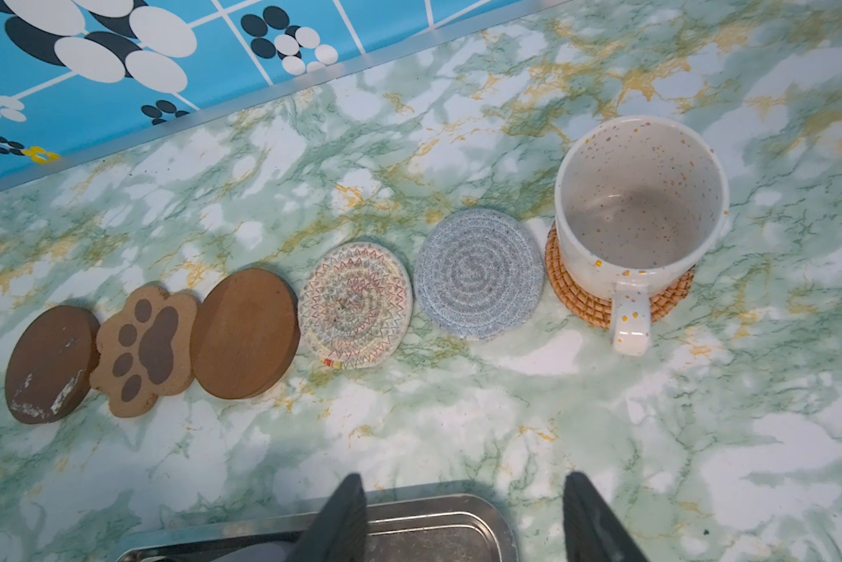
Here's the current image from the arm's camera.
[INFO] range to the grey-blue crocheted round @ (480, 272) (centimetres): 33
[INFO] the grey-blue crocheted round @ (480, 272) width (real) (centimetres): 11
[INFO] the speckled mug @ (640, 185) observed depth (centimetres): 29
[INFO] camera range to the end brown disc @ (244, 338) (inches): 14
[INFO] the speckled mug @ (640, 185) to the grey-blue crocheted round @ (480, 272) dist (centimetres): 13
